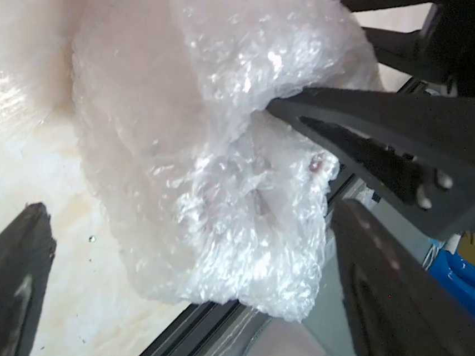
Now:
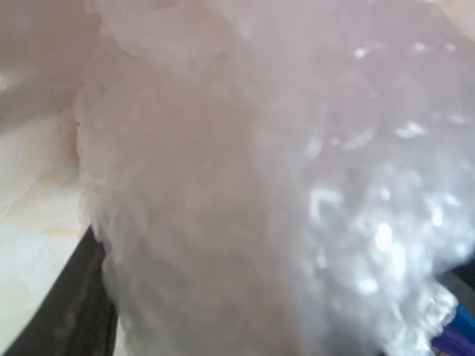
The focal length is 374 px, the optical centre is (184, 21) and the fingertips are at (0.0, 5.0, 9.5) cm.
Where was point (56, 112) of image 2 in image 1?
[62, 57]
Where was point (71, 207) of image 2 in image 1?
[76, 132]
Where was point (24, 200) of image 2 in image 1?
[43, 124]
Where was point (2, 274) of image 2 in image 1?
[32, 182]
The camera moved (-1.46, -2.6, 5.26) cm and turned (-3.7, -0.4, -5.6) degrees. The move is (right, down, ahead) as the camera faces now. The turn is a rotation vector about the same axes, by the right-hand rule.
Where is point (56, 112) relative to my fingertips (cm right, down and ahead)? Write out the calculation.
Match in image 1: (62, 57)
Lens distortion: small
Without the rotation = (62, 57) rotated by (3.7, 0.4, 5.6) degrees = (64, 21)
Disparity in y = 21 − 112 = -91 px
Pixels from centre = 21 − 21 = 0 px
Depth = (focal length × move down − pixels from centre × move ahead) / disparity = (374 × (-2.6) − 0 × 5.26) / (-91) = (-972.4 − 0) / (-91) = -972.4 / (-91) = 10.7 cm
Right of the camera ≈ -3.7 cm
Down from the camera ≈ 2.4 cm
Offset = (right, down, depth) − fingertips = (-3.7, 2.4, 10.7) − (0.0, 5.0, 9.5) = (-3.7, -2.6, 1.2) cm
Between the fingers? no
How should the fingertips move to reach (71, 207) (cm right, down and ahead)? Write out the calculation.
Match in image 1: (76, 132)
Lens distortion: small
Without the rotation = (76, 132) rotated by (3.7, 0.4, 5.6) degrees = (72, 95)
Disparity in y = 95 − 207 = -112 px
Pixels from centre = 95 − 21 = 74 px
Depth = (focal length × move down − pixels from centre × move ahead) / disparity = (374 × (-2.6) − 74 × 5.26) / (-112) = (-972.4 − 389.24) / (-112) = -1361.64 / (-112) = 12.2 cm
Right of the camera ≈ -3.7 cm
Down from the camera ≈ 5.7 cm
Offset = (right, down, depth) − fingertips = (-3.7, 5.7, 12.2) − (0.0, 5.0, 9.5) = (-3.7, 0.7, 2.7) cm
Between the fingers? no
